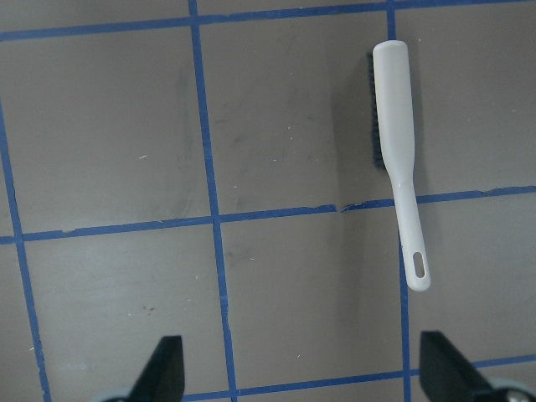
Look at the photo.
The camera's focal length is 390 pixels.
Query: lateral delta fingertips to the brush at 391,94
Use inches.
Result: Right by 4.7 inches.
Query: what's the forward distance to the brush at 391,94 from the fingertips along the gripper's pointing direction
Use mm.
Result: 283 millimetres.
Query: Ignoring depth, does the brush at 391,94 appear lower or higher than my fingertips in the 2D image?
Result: Higher.
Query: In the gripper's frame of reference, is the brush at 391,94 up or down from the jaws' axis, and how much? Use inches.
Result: Up by 5.8 inches.
